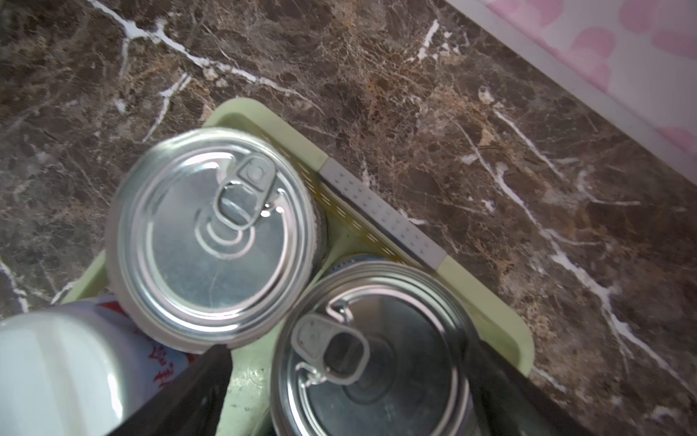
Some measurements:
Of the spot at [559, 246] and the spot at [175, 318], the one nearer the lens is the spot at [175, 318].
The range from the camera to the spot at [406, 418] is 8.8 centimeters.
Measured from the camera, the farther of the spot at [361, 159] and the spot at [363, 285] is the spot at [361, 159].
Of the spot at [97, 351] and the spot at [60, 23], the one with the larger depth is the spot at [60, 23].
